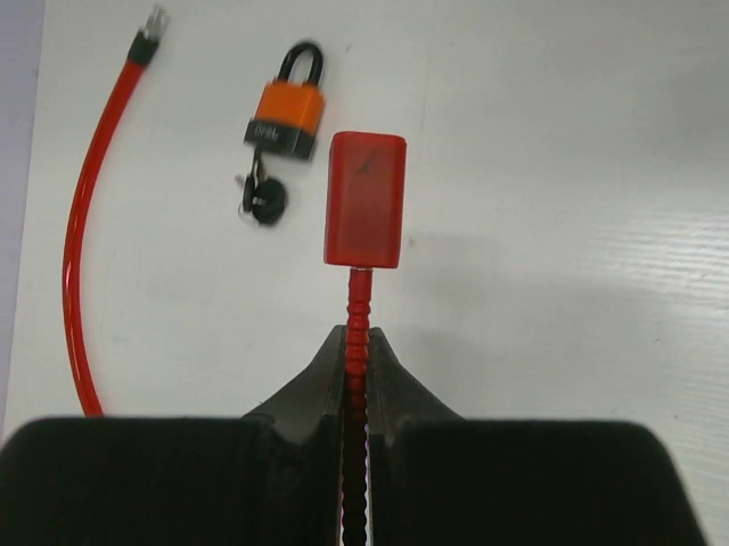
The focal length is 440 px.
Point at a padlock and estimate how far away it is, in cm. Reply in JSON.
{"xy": [285, 124], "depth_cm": 26.4}
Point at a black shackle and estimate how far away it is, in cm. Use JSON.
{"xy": [304, 46], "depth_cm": 27.5}
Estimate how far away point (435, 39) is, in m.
0.241
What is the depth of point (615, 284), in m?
0.194
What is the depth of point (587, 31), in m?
0.203
